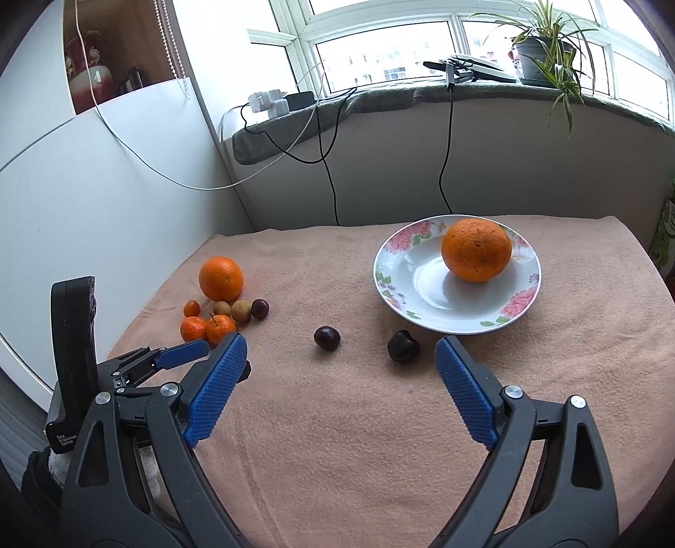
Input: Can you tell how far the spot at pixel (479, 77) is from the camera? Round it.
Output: about 46 centimetres
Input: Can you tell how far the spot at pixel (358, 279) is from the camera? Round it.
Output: about 31 centimetres
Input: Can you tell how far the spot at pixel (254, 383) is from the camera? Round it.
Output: about 23 centimetres
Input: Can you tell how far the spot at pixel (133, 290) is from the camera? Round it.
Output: about 36 centimetres
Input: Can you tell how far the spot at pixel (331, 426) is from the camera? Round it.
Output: about 18 centimetres
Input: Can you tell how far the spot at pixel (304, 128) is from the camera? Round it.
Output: about 44 centimetres
